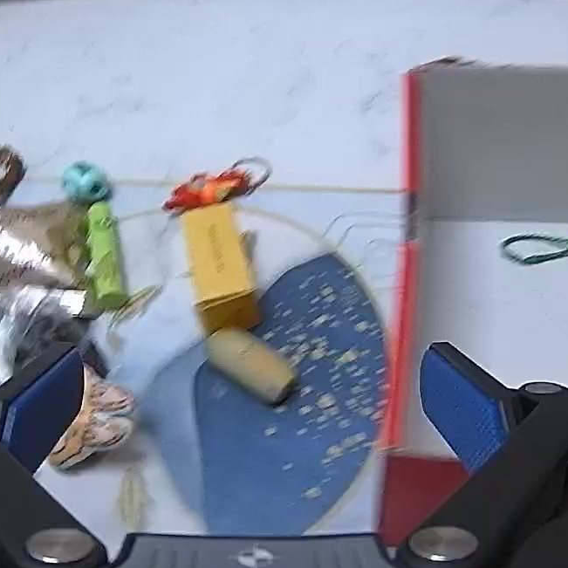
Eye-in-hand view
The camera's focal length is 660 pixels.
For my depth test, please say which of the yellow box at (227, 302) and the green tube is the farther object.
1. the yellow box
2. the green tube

2

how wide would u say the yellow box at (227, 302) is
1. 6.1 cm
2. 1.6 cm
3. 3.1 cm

3

